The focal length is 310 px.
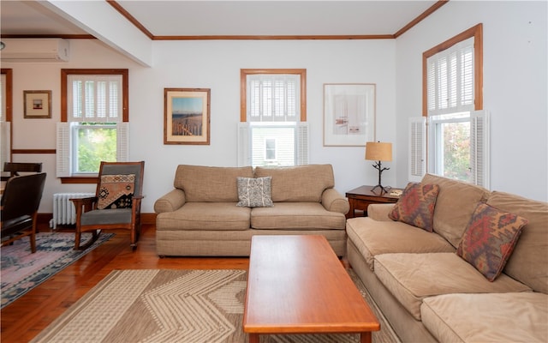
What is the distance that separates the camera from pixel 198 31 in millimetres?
4316

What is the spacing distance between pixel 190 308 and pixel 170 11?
3.25 meters

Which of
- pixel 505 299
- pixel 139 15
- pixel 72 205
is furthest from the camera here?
pixel 72 205

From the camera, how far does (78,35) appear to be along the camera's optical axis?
14.9ft

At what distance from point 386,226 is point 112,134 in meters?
4.09

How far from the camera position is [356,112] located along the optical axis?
4.56m

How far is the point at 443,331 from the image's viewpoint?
4.66 ft

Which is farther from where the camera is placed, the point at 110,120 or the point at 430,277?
the point at 110,120

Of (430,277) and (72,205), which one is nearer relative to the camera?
(430,277)

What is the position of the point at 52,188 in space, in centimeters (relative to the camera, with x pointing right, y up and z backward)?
(-334, -25, -474)

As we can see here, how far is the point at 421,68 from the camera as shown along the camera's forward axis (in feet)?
12.8

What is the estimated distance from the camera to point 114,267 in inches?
124

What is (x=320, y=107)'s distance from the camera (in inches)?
181

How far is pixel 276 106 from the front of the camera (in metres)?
4.59

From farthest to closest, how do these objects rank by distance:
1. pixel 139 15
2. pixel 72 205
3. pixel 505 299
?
pixel 72 205 → pixel 139 15 → pixel 505 299

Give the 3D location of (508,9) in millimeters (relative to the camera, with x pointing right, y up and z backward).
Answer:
(1956, 1348, -2621)

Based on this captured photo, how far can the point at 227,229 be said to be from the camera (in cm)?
336

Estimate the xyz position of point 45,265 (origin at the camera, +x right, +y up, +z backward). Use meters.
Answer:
(-2.31, -0.95, -3.18)

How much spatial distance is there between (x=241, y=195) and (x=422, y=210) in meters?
2.02

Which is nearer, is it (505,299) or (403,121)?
(505,299)

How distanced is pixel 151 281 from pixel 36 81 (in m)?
3.86

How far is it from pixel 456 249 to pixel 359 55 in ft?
10.4

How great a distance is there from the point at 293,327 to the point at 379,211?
2056 millimetres
